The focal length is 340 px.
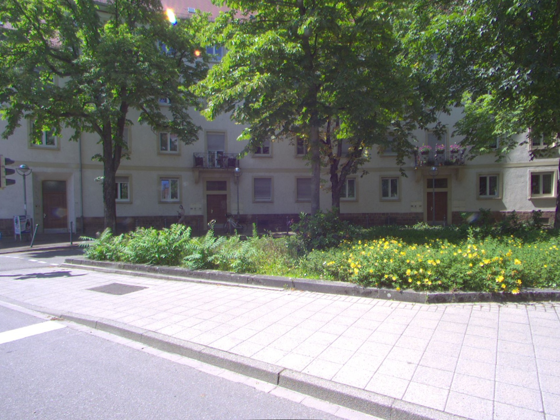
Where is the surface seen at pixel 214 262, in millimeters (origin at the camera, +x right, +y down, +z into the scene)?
(-1486, 1153, 7829)

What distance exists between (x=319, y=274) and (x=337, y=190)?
48.9ft

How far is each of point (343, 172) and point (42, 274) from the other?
15.6m

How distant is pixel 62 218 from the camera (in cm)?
2090

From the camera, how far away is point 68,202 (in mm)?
20899

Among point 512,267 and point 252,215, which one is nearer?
point 512,267

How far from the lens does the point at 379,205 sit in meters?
24.2

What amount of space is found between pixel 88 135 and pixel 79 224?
519 cm

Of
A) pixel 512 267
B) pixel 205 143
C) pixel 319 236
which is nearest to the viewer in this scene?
pixel 512 267

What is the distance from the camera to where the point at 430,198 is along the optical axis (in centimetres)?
2389

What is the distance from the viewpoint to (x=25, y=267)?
33.1ft

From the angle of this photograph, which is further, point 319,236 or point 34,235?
point 34,235

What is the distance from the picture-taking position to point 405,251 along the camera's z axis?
613 cm

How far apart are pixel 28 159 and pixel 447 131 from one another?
69.8 ft

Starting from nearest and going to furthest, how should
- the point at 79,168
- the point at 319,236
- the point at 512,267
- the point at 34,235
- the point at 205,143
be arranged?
the point at 512,267 < the point at 319,236 < the point at 34,235 < the point at 79,168 < the point at 205,143

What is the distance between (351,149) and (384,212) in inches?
253

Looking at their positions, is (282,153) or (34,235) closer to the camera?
(34,235)

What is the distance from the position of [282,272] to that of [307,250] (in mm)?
996

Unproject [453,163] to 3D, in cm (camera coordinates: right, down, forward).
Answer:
(1142, -292, 2254)

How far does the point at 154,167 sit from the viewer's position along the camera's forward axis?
73.2ft

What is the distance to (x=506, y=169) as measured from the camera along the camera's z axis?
22387 millimetres

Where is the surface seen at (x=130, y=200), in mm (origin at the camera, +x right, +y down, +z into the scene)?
(-9481, -569, 21885)

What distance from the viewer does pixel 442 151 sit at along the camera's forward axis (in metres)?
22.4
